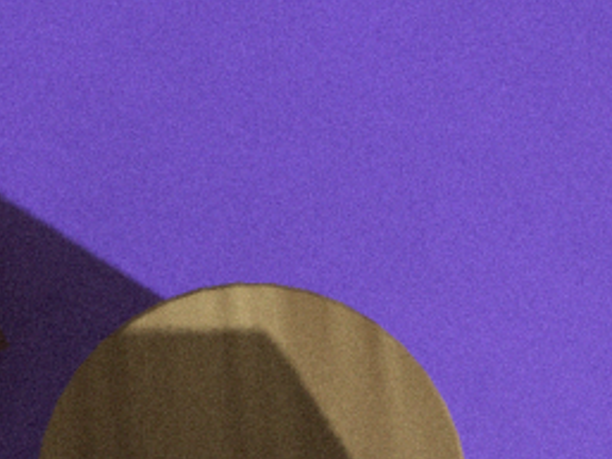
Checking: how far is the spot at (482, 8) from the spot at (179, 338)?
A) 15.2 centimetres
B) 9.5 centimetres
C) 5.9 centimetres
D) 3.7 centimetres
B)

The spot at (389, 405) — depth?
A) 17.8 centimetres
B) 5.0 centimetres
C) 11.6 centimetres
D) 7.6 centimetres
C)

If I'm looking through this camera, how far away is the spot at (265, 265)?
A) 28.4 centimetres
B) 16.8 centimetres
B)

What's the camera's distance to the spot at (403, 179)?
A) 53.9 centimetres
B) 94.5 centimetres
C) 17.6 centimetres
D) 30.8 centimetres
C)

